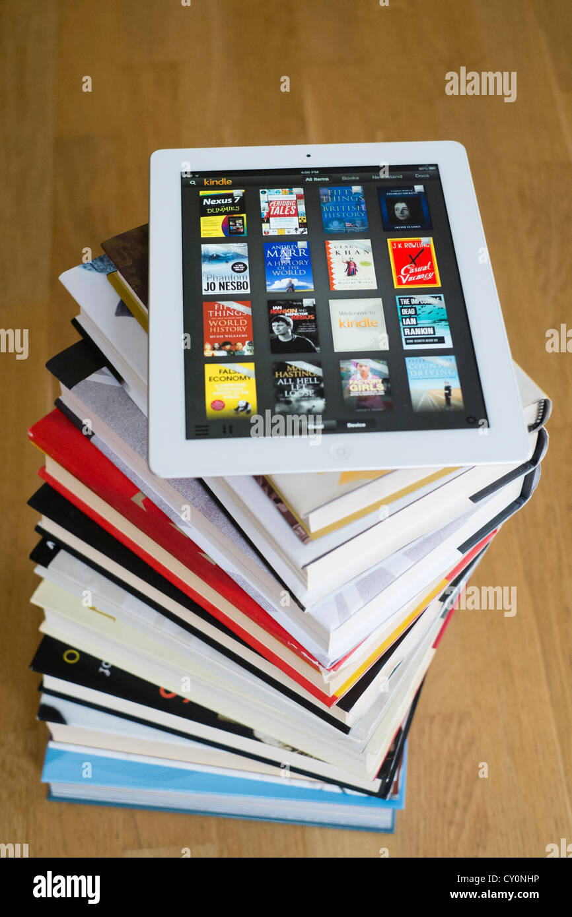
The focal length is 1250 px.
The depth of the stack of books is 0.715 m.
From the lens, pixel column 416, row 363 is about 0.622 m away.
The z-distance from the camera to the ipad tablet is 0.630 m.
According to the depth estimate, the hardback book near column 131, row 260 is 0.687 m from the camera.
